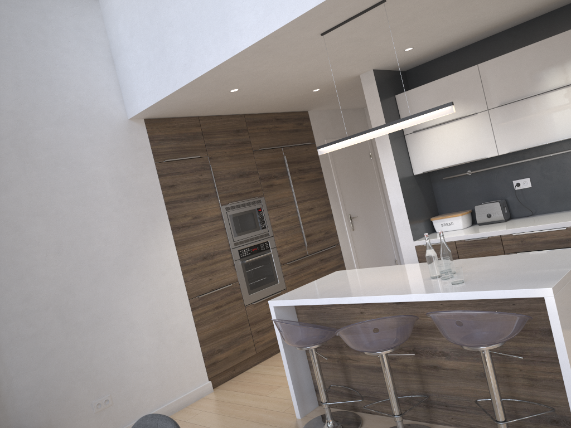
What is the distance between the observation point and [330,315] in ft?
10.9

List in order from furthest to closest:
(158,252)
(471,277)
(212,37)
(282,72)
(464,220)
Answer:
1. (464,220)
2. (158,252)
3. (282,72)
4. (212,37)
5. (471,277)

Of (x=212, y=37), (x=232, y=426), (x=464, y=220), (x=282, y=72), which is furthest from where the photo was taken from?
(x=464, y=220)

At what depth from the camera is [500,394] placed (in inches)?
92.7

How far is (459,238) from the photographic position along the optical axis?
4.31 m

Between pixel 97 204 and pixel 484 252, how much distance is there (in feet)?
10.5

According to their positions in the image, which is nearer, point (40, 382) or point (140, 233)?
point (40, 382)

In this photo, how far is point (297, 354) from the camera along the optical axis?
351cm

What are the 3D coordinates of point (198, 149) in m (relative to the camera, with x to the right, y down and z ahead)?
(-0.83, -0.62, 4.72)

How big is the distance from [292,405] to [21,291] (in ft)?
6.92

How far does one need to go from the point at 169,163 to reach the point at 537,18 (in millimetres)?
3385

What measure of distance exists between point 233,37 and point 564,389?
2.74 meters

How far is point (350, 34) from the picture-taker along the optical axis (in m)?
3.39

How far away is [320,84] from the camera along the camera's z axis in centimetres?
469

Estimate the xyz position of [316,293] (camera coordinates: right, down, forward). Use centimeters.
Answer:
(21, 53, 328)

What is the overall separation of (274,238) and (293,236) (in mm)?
292

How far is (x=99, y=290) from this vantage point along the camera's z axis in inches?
151

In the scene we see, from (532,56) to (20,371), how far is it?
4461 mm

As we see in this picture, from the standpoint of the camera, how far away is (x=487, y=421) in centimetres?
270

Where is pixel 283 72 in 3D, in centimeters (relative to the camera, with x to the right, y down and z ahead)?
(-2, -113, 395)

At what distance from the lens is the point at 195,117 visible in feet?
15.6

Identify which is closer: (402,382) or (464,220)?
(402,382)

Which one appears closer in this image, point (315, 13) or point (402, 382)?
point (315, 13)
